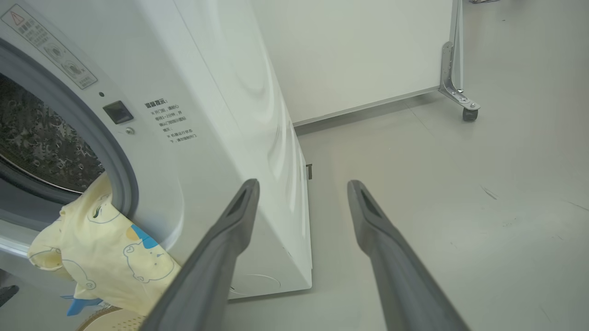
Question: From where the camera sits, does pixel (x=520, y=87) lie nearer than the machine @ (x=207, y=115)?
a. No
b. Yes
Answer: a.

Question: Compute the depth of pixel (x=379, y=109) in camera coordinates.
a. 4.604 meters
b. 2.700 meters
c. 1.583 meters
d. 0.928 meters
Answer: d.

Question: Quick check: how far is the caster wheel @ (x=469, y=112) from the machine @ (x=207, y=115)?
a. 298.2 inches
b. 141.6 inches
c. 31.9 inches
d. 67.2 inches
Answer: c.

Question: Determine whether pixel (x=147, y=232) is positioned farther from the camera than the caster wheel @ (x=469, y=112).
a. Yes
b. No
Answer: b.

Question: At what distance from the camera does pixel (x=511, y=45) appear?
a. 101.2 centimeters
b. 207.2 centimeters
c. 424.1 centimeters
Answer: a.

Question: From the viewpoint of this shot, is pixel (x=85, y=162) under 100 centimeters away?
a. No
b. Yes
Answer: b.

